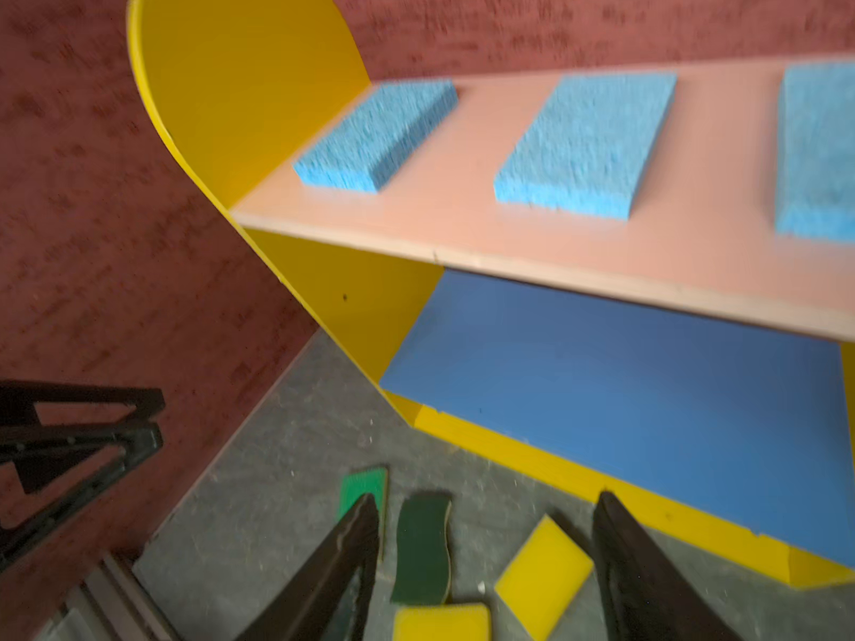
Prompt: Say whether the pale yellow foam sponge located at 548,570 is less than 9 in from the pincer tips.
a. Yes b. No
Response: b

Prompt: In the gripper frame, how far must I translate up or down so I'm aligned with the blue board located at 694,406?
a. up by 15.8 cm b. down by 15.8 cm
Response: b

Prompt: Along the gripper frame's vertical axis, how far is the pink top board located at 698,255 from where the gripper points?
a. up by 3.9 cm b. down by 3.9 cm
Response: a

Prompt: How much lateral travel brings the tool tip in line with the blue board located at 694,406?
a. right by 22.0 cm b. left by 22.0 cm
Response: a

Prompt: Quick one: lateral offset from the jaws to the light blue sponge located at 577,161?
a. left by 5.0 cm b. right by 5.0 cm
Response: b

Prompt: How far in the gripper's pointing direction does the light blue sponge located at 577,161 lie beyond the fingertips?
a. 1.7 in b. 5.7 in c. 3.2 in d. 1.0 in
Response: b

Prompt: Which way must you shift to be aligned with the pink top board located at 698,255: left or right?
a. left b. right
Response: b

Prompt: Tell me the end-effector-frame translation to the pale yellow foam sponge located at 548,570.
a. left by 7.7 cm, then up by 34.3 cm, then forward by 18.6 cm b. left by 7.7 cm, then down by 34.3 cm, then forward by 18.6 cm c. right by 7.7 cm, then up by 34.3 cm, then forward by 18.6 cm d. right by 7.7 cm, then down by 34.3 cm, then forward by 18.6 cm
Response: d

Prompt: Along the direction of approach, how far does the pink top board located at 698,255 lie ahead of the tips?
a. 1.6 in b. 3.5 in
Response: b

